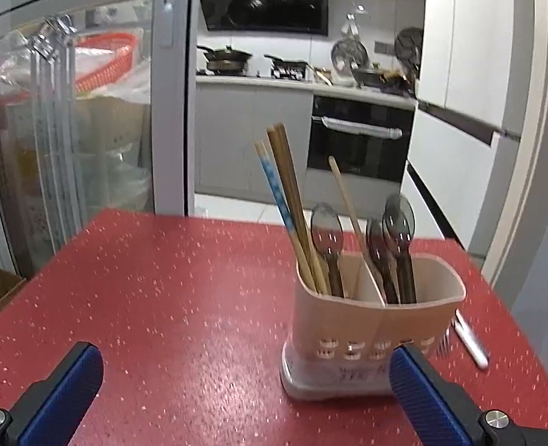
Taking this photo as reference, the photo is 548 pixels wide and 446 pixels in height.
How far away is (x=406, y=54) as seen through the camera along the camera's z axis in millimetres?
2079

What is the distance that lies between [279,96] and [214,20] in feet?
3.01

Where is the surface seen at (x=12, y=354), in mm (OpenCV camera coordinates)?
(-310, 154, 301)

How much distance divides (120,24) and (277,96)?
1470mm

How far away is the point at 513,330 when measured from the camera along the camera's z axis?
0.42 m

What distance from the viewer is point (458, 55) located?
0.83 m

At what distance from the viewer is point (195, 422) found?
280mm

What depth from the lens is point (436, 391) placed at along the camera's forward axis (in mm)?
79

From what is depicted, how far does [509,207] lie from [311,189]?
1657 millimetres

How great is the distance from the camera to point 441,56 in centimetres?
100.4

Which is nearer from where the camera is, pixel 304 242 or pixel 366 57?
pixel 304 242

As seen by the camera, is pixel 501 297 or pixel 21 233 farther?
pixel 21 233

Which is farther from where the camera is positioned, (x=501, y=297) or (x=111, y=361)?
(x=501, y=297)

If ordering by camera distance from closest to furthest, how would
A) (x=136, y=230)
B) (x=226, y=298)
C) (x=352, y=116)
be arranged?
1. (x=226, y=298)
2. (x=136, y=230)
3. (x=352, y=116)

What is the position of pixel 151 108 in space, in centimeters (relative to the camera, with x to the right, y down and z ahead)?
(-23.4, -22.5, 61.6)

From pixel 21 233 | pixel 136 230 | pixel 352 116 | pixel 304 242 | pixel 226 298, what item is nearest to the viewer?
pixel 304 242

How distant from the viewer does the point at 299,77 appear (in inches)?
83.47

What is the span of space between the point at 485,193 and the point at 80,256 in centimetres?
80.2

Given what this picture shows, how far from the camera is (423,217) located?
3.620 feet

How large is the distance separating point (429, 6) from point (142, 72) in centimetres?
118.9

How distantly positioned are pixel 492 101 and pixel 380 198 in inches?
58.81

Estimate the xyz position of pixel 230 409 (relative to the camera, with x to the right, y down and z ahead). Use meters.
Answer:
(-0.039, 0.181, 0.299)

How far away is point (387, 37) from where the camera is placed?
2076 mm
